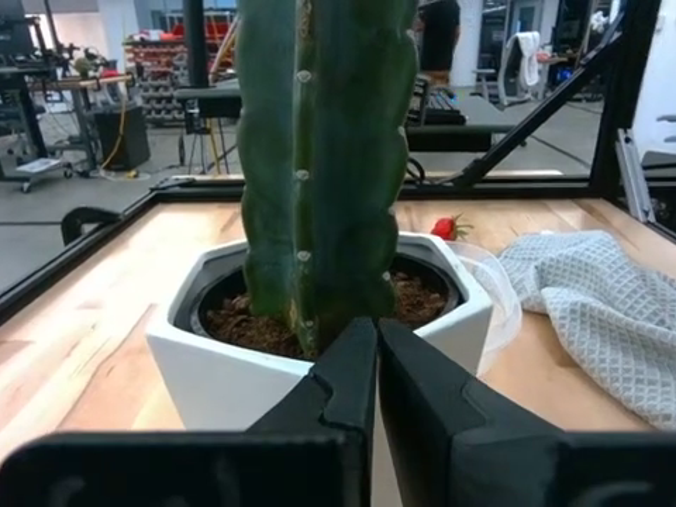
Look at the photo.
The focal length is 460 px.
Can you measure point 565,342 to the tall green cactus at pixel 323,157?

Best guess: 298 millimetres.

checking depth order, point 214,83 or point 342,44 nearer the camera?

Looks like point 342,44.

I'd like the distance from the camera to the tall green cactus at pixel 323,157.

Close to 156 millimetres.

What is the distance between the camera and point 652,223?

It's about 639 millimetres away.

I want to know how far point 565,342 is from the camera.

That's 364 millimetres.

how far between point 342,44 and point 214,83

It comes to 1154 millimetres.

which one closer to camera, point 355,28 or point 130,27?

It looks like point 355,28 is nearer.

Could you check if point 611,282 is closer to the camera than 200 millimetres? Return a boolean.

false

